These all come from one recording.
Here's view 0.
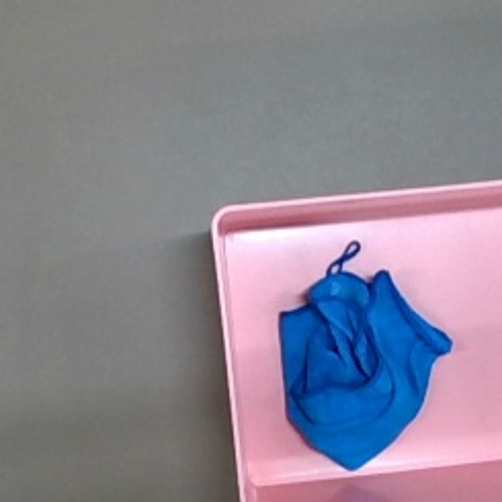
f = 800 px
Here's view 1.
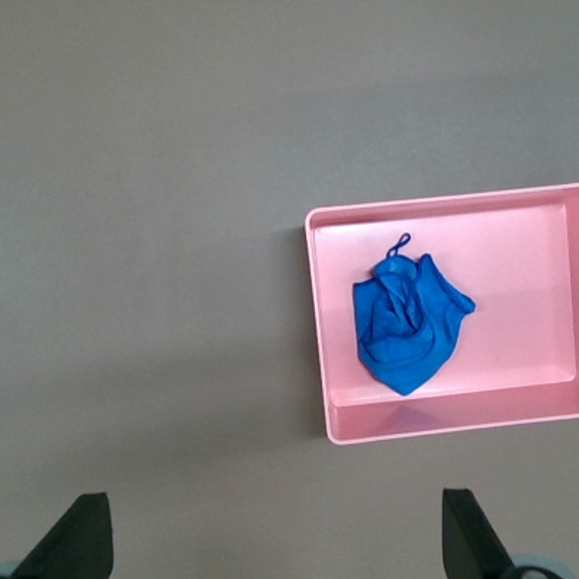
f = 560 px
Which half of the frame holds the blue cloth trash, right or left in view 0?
Right.

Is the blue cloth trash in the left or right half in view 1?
Right.

